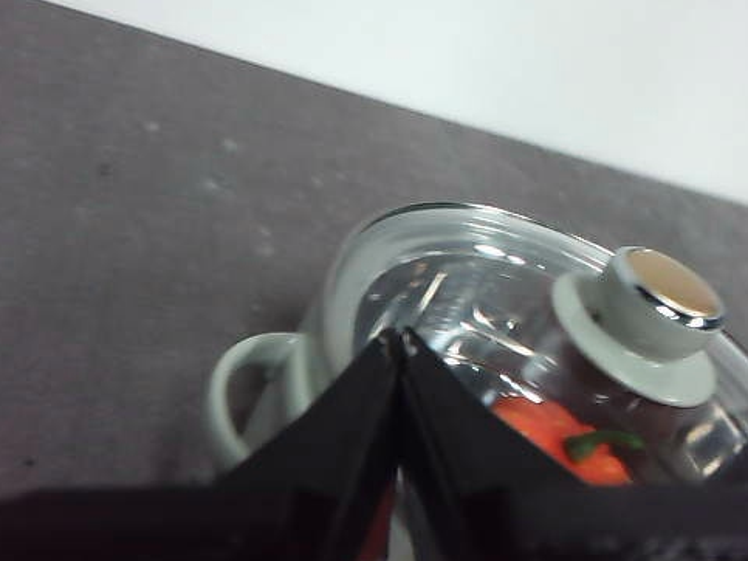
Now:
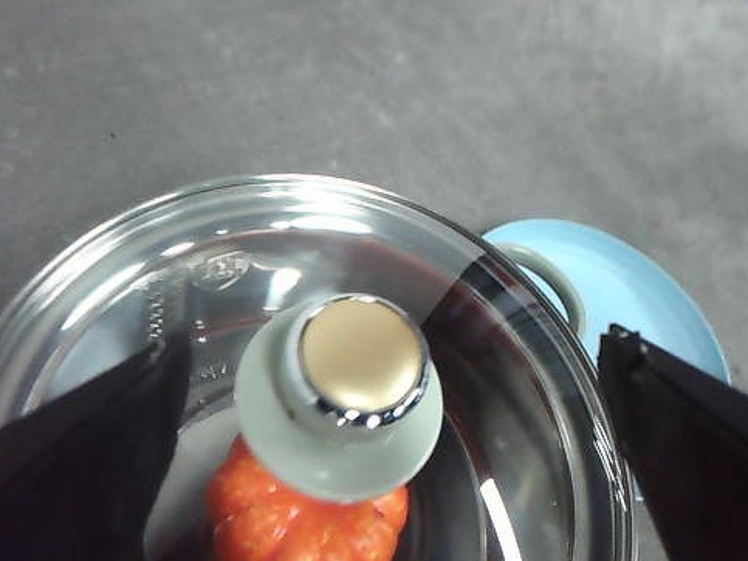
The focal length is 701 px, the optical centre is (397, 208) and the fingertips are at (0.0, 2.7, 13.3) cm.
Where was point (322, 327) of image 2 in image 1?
[642, 259]
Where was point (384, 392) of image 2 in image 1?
[692, 307]
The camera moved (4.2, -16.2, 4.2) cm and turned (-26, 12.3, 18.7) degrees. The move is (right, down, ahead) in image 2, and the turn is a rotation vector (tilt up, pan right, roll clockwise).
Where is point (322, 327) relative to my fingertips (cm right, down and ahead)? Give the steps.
In image 1: (642, 259)
Lens distortion: small
Corrected for the turn = (642, 259) rotated by (26, -12.3, -18.7) degrees = (447, -126)
Disparity in y = -126 − 327 = -453 px
Pixels from centre = -126 − 208 = -334 px
Depth = (focal length × move down − pixels from centre × move ahead) / disparity = (701 × (-16.2) − (-334) × 4.2) / (-453) = (-11356.2 − (-1402.8)) / (-453) = -9953.4 / (-453) = 22.0 cm
Right of the camera = (x − centre x) × depth / focal length = (322 − 397) × 22.0 / 701 = -2.4 cm
Down from the camera = (y − centre y) × depth / focal length = (327 − 208) × 22.0 / 701 = 3.7 cm
From the fingertips = (right, down, depth) − fingertips = (-2.4, 3.7, 22.0) − (0.0, 2.7, 13.3) = (-2.4, 1.0, 8.7) cm
Between the fingers? no
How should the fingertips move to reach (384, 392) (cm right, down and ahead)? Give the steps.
In image 1: (692, 307)
Lens distortion: small
Corrected for the turn = (692, 307) rotated by (26, -12.3, -18.7) degrees = (504, -89)
Disparity in y = -89 − 392 = -481 px
Pixels from centre = -89 − 208 = -297 px
Depth = (focal length × move down − pixels from centre × move ahead) / disparity = (701 × (-16.2) − (-297) × 4.2) / (-481) = (-11356.2 − (-1247.4)) / (-481) = -10108.8 / (-481) = 21.0 cm
Right of the camera = (x − centre x) × depth / focal length = (384 − 397) × 21.0 / 701 = -0.4 cm
Down from the camera = (y − centre y) × depth / focal length = (392 − 208) × 21.0 / 701 = 5.5 cm
From the fingertips = (right, down, depth) − fingertips = (-0.4, 5.5, 21.0) − (0.0, 2.7, 13.3) = (-0.4, 2.8, 7.7) cm
Between the fingers? no
